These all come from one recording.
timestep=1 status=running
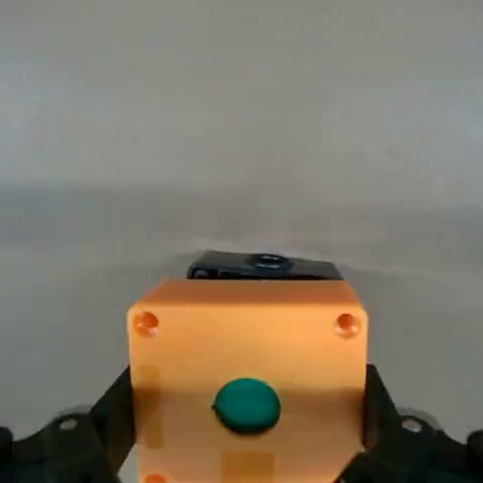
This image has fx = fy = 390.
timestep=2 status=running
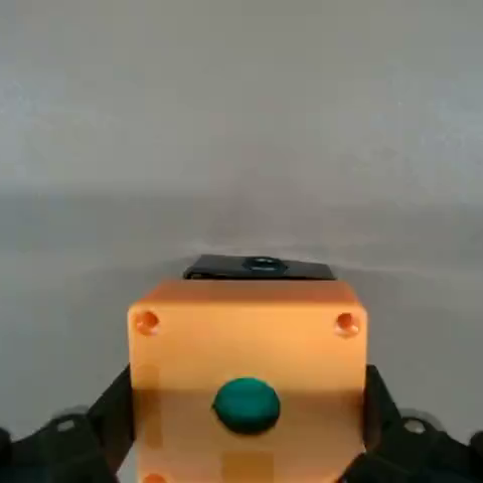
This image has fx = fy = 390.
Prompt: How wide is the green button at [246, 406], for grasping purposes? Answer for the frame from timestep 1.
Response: 22 mm

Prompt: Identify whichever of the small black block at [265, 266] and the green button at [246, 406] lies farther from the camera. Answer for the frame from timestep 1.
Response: the small black block

